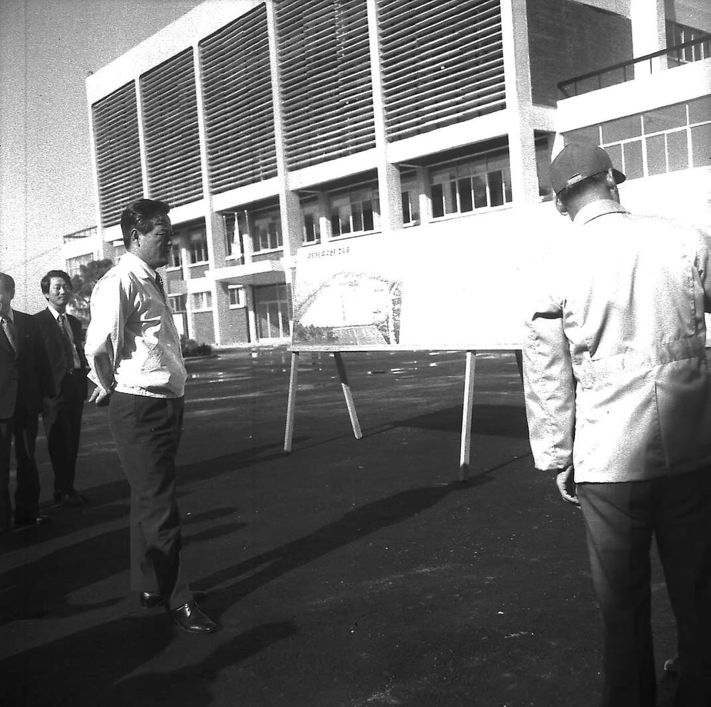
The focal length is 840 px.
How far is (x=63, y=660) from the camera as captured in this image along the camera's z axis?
140 inches

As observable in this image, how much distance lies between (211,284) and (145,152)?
8979mm

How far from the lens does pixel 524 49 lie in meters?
29.7

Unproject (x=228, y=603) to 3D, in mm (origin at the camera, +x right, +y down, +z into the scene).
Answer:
(-634, 1250, 4188)

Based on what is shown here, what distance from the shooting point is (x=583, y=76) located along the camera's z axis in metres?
30.8

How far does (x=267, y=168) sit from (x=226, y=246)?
7624 mm

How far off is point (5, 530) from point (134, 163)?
4689cm

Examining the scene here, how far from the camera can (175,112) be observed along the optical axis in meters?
46.3

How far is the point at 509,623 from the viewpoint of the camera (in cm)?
360

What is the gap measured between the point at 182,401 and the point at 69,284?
3.20m

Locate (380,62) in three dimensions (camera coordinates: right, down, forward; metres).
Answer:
(1.00, -11.68, 33.59)

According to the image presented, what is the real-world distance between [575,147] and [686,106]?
28498mm

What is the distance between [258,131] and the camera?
40.8 meters

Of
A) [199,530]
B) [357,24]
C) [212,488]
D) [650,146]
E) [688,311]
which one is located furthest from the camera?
[357,24]

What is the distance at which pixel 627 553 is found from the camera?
239 cm

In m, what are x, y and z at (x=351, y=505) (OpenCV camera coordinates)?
(-0.03, 1.10, 6.03)

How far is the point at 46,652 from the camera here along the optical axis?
12.1ft

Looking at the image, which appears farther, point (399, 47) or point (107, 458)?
point (399, 47)

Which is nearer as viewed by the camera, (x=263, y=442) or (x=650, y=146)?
(x=263, y=442)

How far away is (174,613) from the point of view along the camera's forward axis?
12.7 ft

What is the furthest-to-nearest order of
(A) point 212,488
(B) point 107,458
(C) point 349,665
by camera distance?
(B) point 107,458, (A) point 212,488, (C) point 349,665

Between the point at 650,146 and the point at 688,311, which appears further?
the point at 650,146

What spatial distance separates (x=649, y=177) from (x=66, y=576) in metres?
27.3
